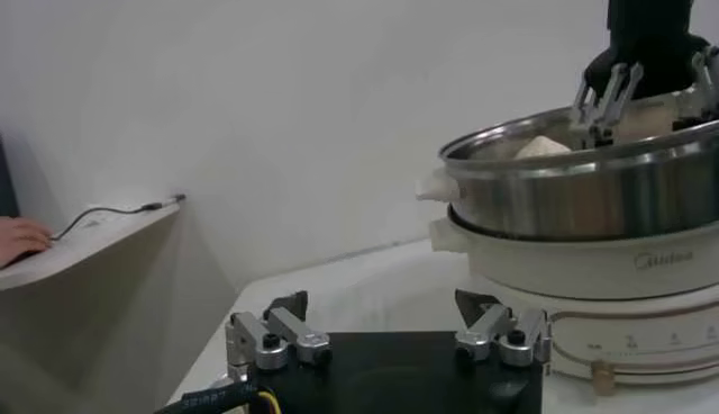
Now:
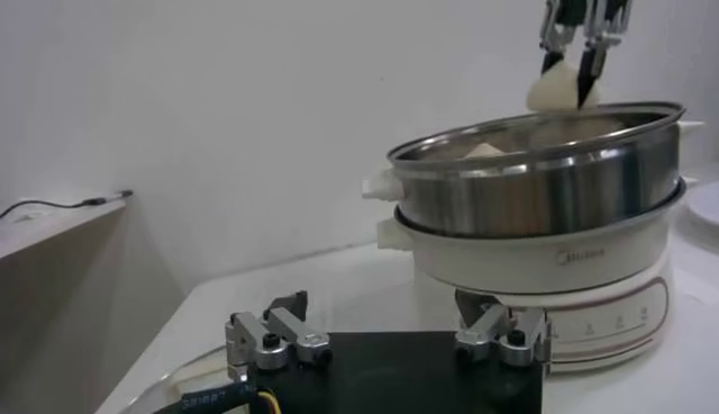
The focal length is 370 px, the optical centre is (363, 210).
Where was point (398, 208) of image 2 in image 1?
[451, 208]
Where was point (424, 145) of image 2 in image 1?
[477, 140]
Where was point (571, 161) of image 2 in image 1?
[648, 158]
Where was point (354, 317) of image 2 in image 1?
[405, 318]
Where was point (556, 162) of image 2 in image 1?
[631, 160]
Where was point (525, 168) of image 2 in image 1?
[594, 166]
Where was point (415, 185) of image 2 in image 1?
[470, 185]
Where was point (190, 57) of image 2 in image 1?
[234, 63]
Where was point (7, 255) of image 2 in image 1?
[81, 261]
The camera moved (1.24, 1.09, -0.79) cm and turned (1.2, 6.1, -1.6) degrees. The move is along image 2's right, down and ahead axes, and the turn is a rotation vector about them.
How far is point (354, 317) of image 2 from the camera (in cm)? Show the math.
Match in image 1: (405, 318)
Lens distortion: small
With the camera's turn undone = (405, 318) rotated by (-1.2, -6.1, 1.6) degrees = (362, 326)
Shift in y = 326 − 317 = 9 px, too small to triangulate
Depth by eye ≈ 53.1 cm
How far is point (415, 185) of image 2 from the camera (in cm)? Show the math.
Match in image 1: (470, 185)
Lens distortion: small
With the camera's turn undone = (470, 185) rotated by (-1.2, -6.1, 1.6) degrees = (429, 196)
Shift in x = 429 − 415 = 14 px
Pixels from centre = 429 − 363 = 66 px
Depth = (focal length × move right − pixels from centre × move ahead) ÷ shift = (370 × 1.24 − 66 × (-0.79)) ÷ 14 = (458.8 − (-52.14)) ÷ 14 = 510.94 ÷ 14 = 36.5 cm
